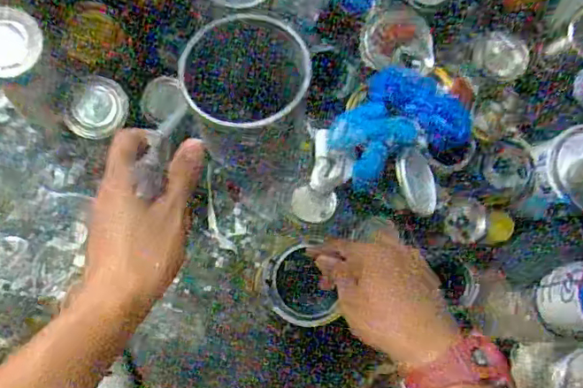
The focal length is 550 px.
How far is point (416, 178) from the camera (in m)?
0.703
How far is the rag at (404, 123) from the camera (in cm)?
70.6
